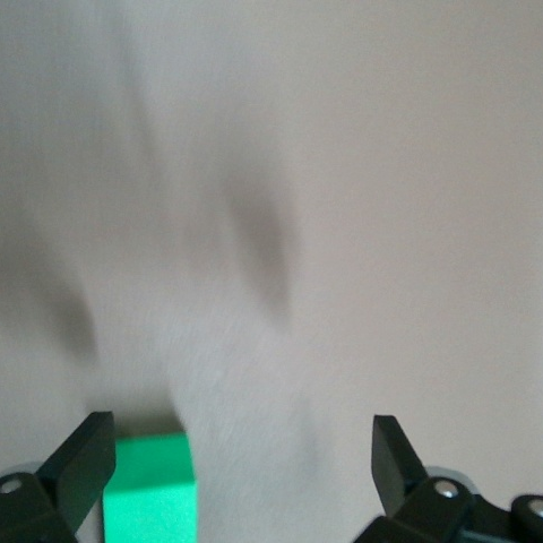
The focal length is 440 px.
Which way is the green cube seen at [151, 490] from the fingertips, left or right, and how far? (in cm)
My estimate is 4 cm to the left.
